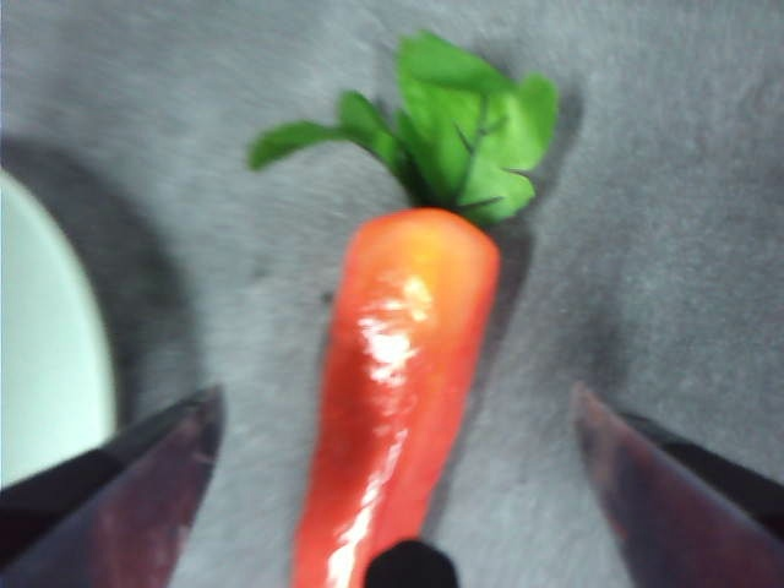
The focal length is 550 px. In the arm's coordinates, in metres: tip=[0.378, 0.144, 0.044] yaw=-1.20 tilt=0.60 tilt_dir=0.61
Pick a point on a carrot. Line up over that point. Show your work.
Carrot: at (398, 369)
Where the gripper would land: (401, 399)
Gap right in the picture ≈ 0.000 m
Gap up in the picture ≈ 0.006 m
Picture right, in the arm's axes = (cos(yaw), sin(yaw)) = (cos(-1.20), sin(-1.20)) = (0.362, -0.932)
Picture up, in the arm's axes = (-sin(yaw), cos(yaw)) = (0.932, 0.362)
Move = gap right · picture right + gap up · picture up = 0.000 · (0.362, -0.932) + 0.006 · (0.932, 0.362) = (0.006, 0.002) m
New position = tip + move = (0.378, 0.144) + (0.006, 0.002) = (0.384, 0.146) m
Distance to move = √(0.006² + 0.002²) = 0.006 m
Lined up to begin with (within 0.02 m)? 0.006 < 0.02, so yes
